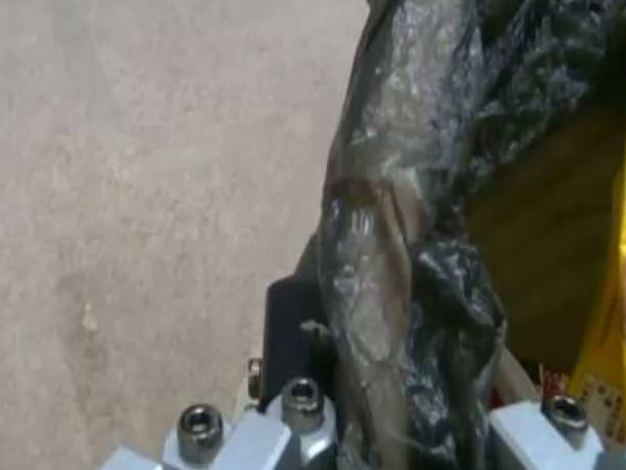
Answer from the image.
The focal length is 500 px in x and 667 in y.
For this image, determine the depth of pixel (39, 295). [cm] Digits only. 49.3
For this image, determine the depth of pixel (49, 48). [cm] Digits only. 77.4
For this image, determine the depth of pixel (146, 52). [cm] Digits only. 79.9
